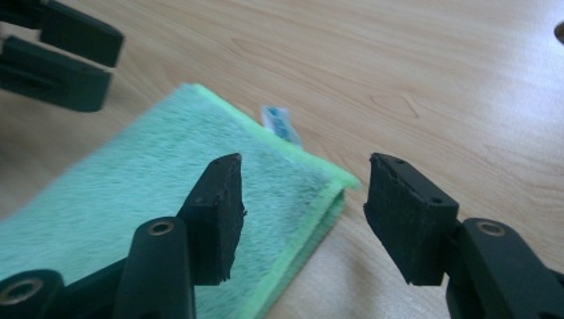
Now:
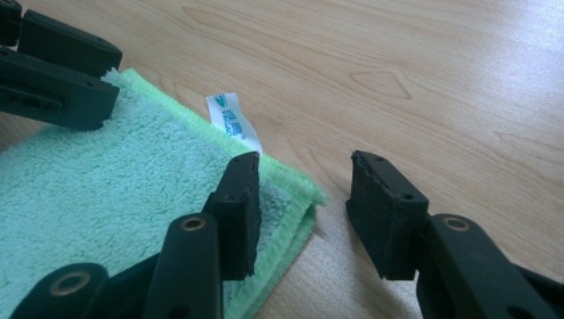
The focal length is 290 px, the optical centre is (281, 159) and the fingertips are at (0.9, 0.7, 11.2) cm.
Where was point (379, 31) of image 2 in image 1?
[393, 63]
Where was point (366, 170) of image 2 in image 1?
[388, 173]
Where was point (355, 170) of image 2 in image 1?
[374, 173]
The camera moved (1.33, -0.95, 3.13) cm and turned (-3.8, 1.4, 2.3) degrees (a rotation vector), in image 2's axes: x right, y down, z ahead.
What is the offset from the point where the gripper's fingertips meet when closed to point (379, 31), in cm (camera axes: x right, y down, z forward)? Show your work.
Match in image 1: (393, 63)
Lens distortion: small
Corrected for the turn = (393, 63) rotated by (3.8, -1.4, -2.3) degrees = (383, 38)
Shift in y = 38 - 31 = 7 px, too small to triangulate
Depth ≈ 16.3 cm
Right of the camera = (x - centre x) * depth / focal length = (379 - 281) * 16.3 / 290 = 5.5 cm
Down from the camera = (y - centre y) * depth / focal length = (31 - 159) * 16.3 / 290 = -7.2 cm
Offset = (right, down, depth) - fingertips = (5.5, -7.2, 16.3) - (0.9, 0.7, 11.2) = (4.6, -7.9, 5.1) cm
Would the fingertips close on that exact spot? no
